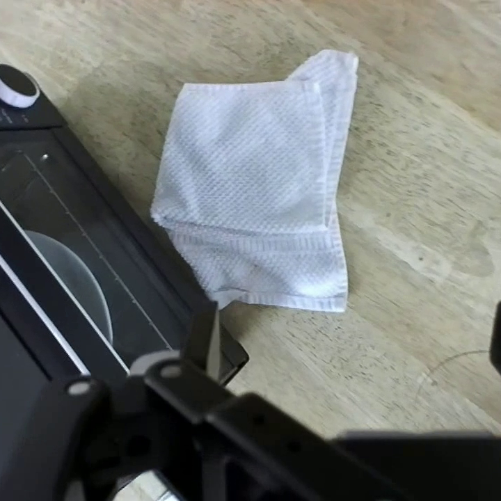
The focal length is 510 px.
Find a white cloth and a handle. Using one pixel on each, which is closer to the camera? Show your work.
White cloth: at (251, 167), depth ≈ 45.1 cm
Handle: at (21, 258), depth ≈ 31.0 cm
Depths: 31.0 < 45.1
Answer: handle
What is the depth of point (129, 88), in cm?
49.8
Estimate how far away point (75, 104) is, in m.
0.521
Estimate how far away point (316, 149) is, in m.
0.439
